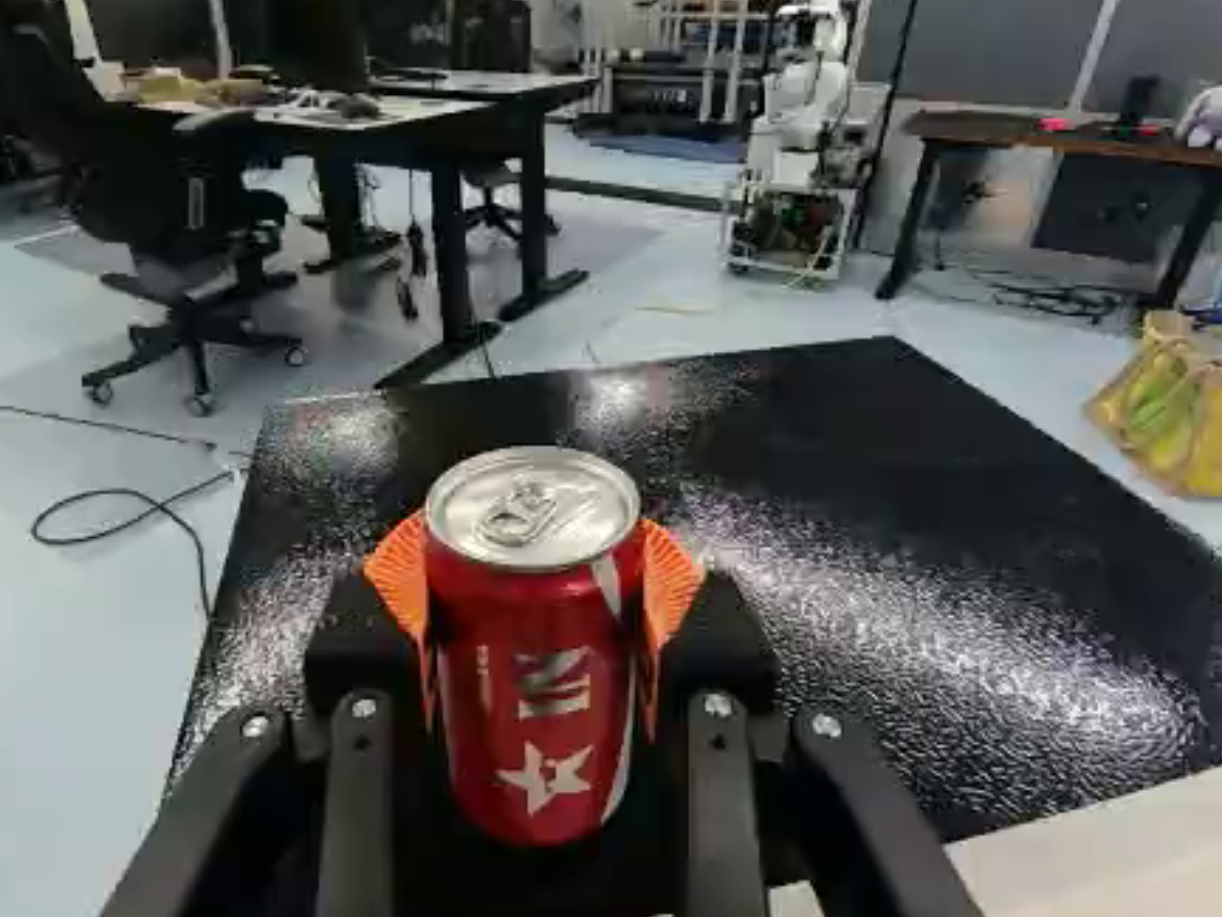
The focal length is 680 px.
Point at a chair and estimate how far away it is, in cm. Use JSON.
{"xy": [156, 193], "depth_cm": 167.1}
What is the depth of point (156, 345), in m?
2.20
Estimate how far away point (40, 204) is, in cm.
410.7
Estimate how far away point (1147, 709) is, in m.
0.25
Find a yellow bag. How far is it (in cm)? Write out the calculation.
Position in the image: (1195, 410)
Edges: (1154, 482), (1220, 347)
Apparent span = √((1220 − 1154)² + (482 − 347)²) = 150 px
Actual span ≈ 36.4 cm
Distance from the camera = focal length × actual span ÷ apparent span = 680 × 36.4 ÷ 150 = 165.0 cm
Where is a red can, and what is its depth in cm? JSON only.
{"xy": [534, 703], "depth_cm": 17.1}
